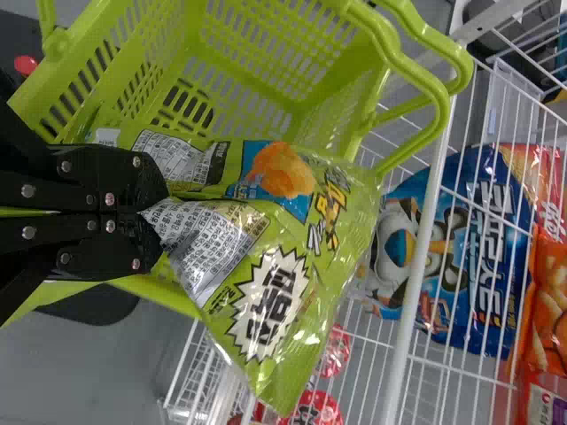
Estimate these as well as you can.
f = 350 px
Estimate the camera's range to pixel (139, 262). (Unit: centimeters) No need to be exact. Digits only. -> 14
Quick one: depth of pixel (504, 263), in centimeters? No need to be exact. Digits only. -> 42
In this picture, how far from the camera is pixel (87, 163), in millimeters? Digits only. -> 121
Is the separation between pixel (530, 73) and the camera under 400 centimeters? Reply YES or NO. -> YES
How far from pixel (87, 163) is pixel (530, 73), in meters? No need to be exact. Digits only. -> 2.58
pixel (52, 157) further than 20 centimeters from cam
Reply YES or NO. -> NO
